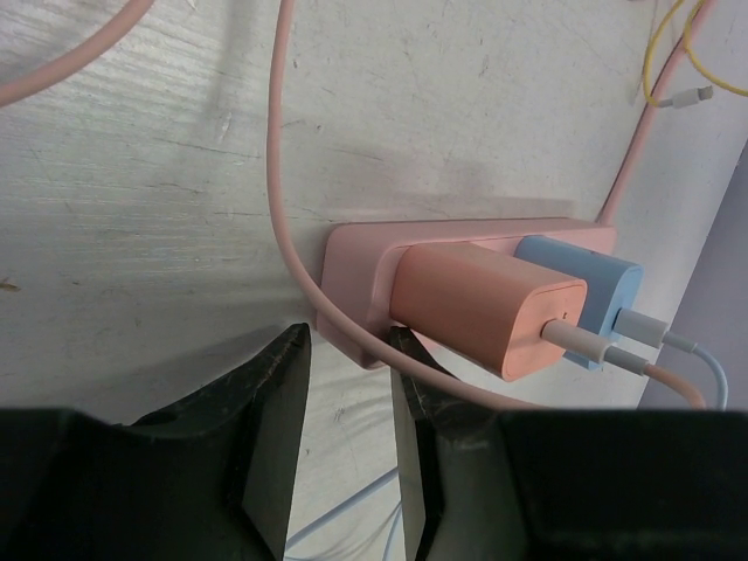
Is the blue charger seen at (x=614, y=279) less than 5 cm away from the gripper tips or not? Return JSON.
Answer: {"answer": false}
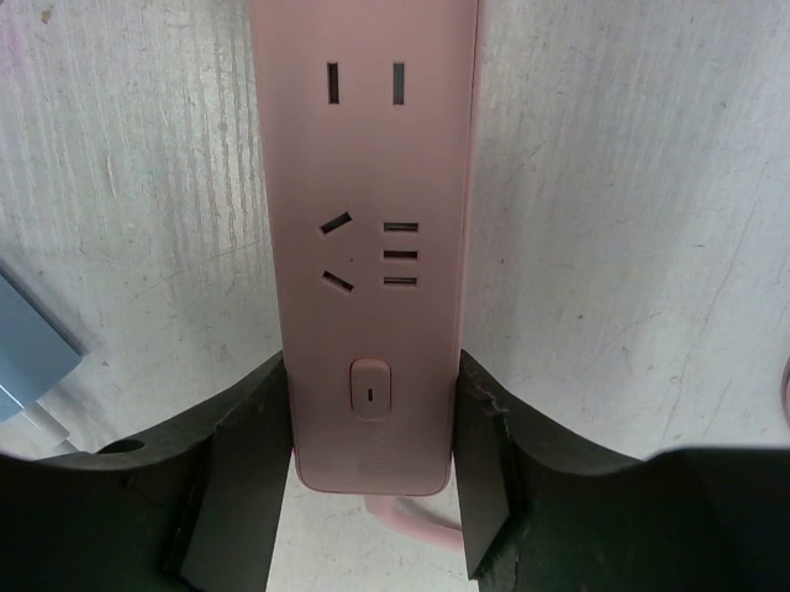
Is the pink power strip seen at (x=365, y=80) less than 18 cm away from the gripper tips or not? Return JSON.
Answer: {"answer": true}
